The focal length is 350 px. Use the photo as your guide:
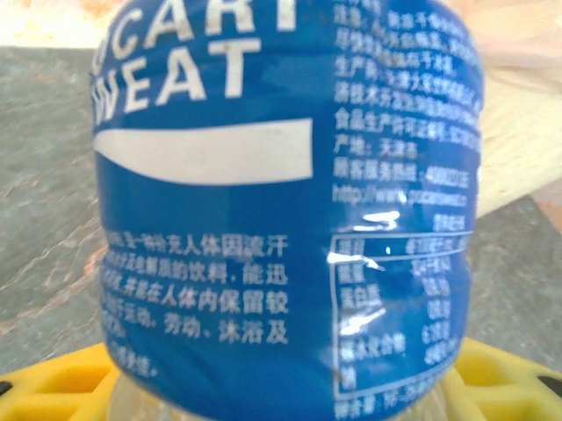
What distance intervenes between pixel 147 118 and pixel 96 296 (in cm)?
27.1

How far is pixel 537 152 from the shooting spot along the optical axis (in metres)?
0.30

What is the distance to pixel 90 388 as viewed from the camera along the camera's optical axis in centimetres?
6.6

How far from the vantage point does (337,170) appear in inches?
2.12

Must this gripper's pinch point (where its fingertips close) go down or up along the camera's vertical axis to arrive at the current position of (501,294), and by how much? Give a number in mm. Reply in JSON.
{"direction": "down", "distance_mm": 71}

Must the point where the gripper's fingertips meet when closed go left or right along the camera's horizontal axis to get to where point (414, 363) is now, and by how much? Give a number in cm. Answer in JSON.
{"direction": "right", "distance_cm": 2.2}

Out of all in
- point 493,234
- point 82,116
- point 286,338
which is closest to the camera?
point 286,338

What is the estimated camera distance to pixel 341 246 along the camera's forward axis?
5.4 cm

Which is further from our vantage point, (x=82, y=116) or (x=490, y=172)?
(x=82, y=116)

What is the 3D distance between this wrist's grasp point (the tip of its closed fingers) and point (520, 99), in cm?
29.5

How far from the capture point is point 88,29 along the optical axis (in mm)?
434

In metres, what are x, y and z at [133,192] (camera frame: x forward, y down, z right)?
(0.061, -0.003, -0.026)

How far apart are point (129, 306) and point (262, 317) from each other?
0.03 metres

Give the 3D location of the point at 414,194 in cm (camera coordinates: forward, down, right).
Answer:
(5.9, -0.3, 2.3)

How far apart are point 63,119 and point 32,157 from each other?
54 millimetres

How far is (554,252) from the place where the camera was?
0.52m

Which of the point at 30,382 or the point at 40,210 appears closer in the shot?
the point at 30,382

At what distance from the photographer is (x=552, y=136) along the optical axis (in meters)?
0.29

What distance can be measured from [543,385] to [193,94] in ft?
0.25

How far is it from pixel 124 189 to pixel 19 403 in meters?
0.04

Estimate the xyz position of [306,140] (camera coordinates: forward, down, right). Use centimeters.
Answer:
(5.3, -1.1, 0.5)

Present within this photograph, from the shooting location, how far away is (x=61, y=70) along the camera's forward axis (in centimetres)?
38.4

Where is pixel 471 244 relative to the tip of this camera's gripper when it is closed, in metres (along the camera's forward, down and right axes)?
(0.370, 0.010, 0.261)

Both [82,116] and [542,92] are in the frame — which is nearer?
[542,92]

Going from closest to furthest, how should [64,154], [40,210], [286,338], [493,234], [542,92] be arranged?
[286,338]
[542,92]
[40,210]
[64,154]
[493,234]

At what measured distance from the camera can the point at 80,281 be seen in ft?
0.93

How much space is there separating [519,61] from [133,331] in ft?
1.00
